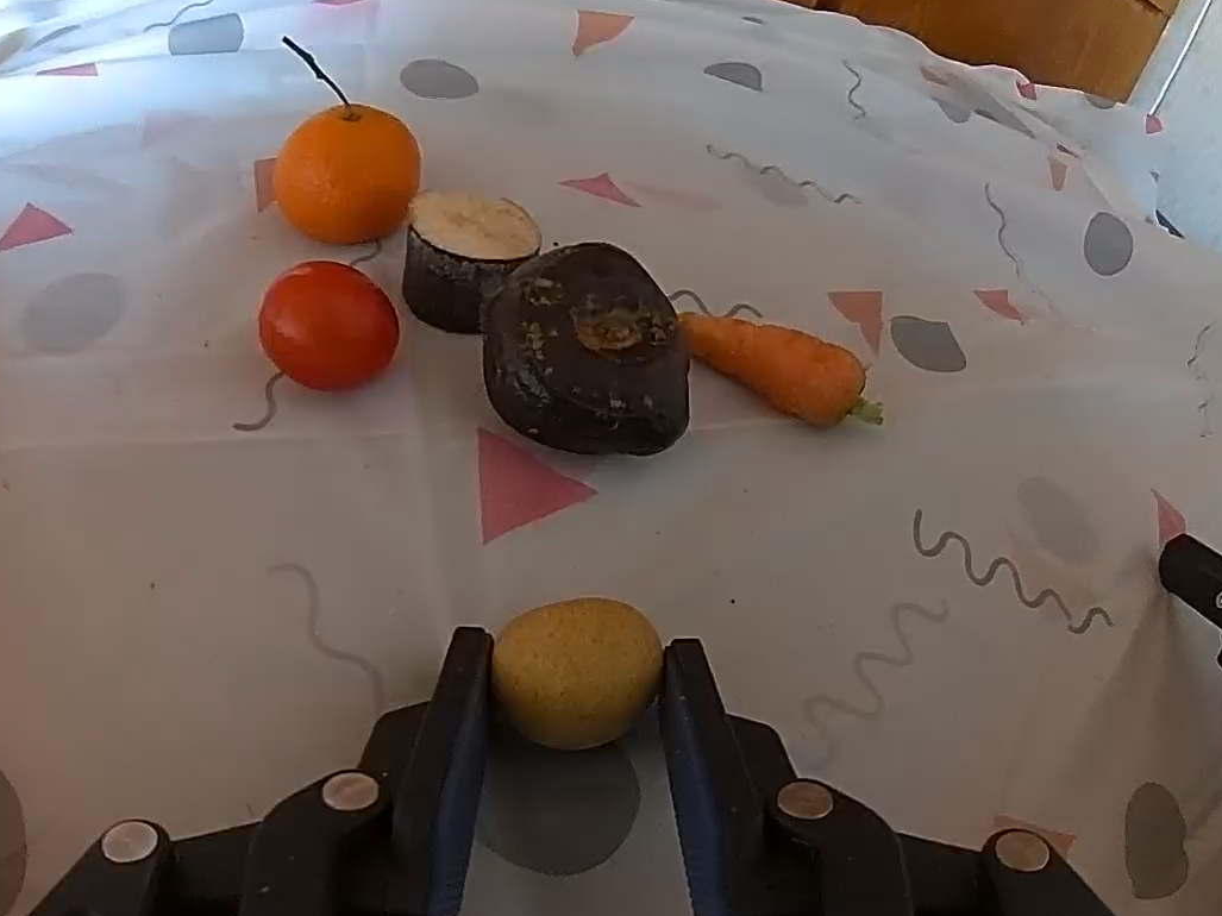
- If a laser dot intended for the carrot fell on the small yellow fruit located at (576, 669), would the dot be off to the left or right of where it should be?
- Left
- Scanning the photo from top to bottom, which of the orange located at (351, 160) or the tomato located at (325, 326) would you reach last?
- The tomato
- If this photo were rotated 180 degrees, which side of the orange located at (351, 160) would the carrot be on: left or right?
- Left
- In a mirror-image copy of this picture, where would the orange located at (351, 160) be relative to the small yellow fruit located at (576, 669): left or right?
- Right
- If the small yellow fruit located at (576, 669) and the carrot swapped places, would the small yellow fruit located at (576, 669) end up farther from the camera than it is now?
- Yes
- If an object at the centre and the tomato located at (325, 326) were listed from left to right, would the tomato located at (325, 326) be listed after or before the centre object?
- Before
